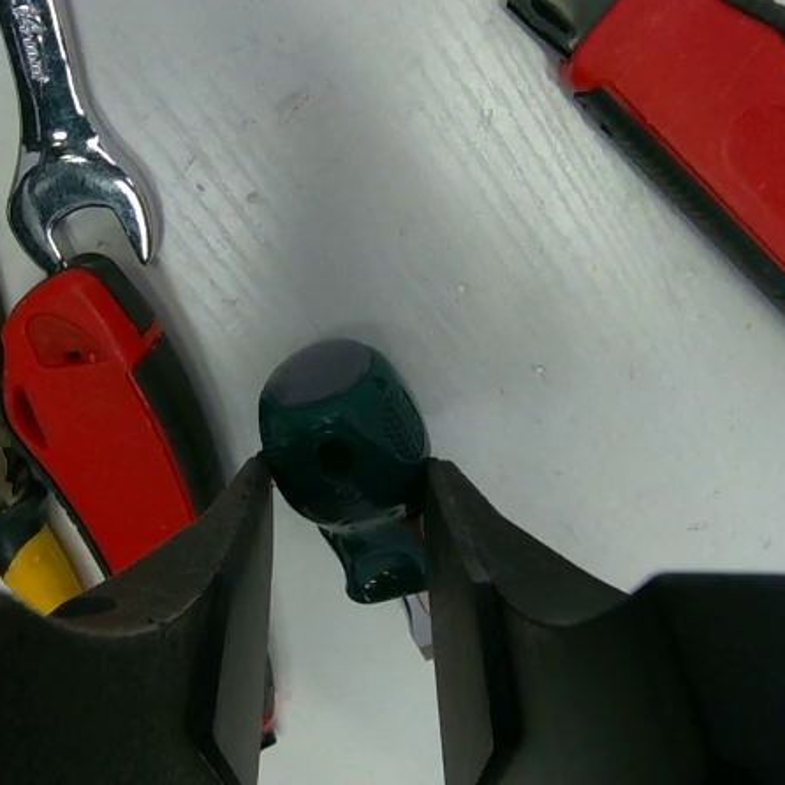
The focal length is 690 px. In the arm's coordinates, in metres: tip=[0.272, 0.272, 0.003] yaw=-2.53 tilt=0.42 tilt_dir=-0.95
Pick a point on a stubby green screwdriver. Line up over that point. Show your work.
Stubby green screwdriver: at (345, 435)
Spot straight below the gripper: (347, 475)
Offset right in the picture: about 0.000 m
Offset up in the picture: about 0.014 m
Picture right, in the arm's axes = (cos(yaw), sin(yaw)) = (cos(-2.53), sin(-2.53)) = (-0.819, -0.574)
Picture up, in the arm's axes = (-sin(yaw), cos(yaw)) = (0.574, -0.819)
Move = offset right * picture right + offset up * picture up = 0.000 * (-0.819, -0.574) + 0.014 * (0.574, -0.819) = (0.008, -0.011) m
Goal = tip + move = (0.272, 0.272) + (0.008, -0.011) = (0.280, 0.261) m
Distance to move = sqrt(0.008^2 + (-0.011)^2) = 0.014 m
Lined up to begin with (within 0.02 m)? 0.014 < 0.02, so yes
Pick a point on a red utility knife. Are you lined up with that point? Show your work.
Red utility knife: at (92, 407)
Spot straight below the gripper: (347, 475)
Offset right in the picture: about -0.051 m
Offset up in the picture: about 0.018 m
Picture right, in the arm's axes = (cos(yaw), sin(yaw)) = (cos(-2.53), sin(-2.53)) = (-0.819, -0.574)
Picture up, in the arm's axes = (-sin(yaw), cos(yaw)) = (0.574, -0.819)
Move = offset right * picture right + offset up * picture up = -0.051 * (-0.819, -0.574) + 0.018 * (0.574, -0.819) = (0.052, 0.015) m
Goal = tip + move = (0.272, 0.272) + (0.052, 0.015) = (0.324, 0.287) m
Distance to move = sqrt(0.052^2 + 0.015^2) = 0.054 m
Lined up (within 0.02 m)? 0.054 >= 0.02, so no
